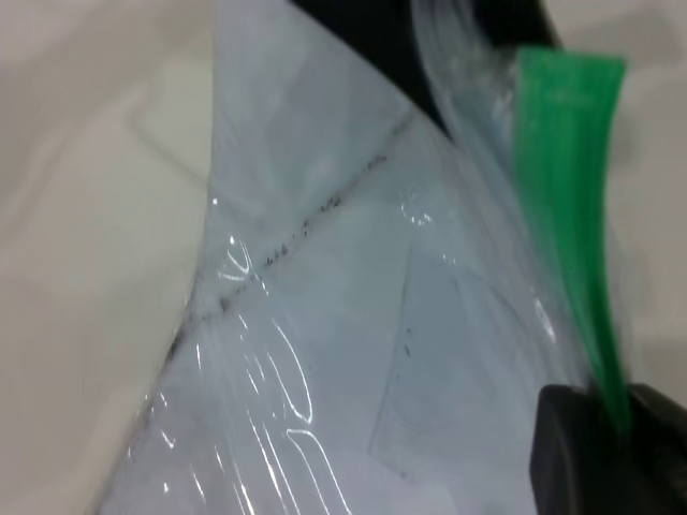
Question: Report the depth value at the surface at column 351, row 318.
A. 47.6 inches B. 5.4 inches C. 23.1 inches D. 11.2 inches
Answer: D

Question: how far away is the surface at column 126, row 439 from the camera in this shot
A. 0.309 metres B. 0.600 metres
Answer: A

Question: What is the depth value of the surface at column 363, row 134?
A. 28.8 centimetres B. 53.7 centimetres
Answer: A

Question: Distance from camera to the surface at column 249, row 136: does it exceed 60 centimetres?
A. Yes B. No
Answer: B

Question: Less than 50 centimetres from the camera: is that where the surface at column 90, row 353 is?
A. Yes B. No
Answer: A

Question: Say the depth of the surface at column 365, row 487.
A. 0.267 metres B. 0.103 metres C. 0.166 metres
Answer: A

